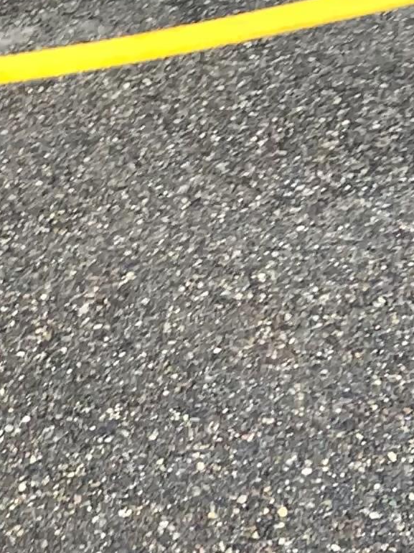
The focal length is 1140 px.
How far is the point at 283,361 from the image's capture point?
2.19 m

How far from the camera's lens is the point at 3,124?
9.45ft

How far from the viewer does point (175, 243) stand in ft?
8.15

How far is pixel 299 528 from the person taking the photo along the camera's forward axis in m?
1.87

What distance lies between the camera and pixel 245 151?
2.81 meters

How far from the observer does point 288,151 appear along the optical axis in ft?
9.23

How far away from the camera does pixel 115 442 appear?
6.58 ft

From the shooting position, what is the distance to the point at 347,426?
2.06 metres

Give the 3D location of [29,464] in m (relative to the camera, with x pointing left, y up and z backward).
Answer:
(0.31, -0.33, -1.96)

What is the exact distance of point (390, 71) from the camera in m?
3.17
